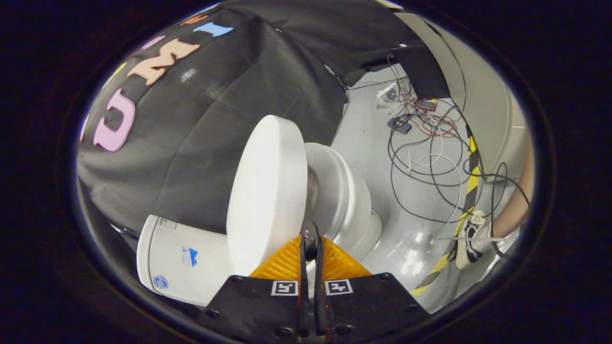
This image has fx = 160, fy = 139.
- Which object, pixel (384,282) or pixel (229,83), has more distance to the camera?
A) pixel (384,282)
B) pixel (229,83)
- B
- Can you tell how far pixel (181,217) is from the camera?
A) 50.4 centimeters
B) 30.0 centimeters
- A
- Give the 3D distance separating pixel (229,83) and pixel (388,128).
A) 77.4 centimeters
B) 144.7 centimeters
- A
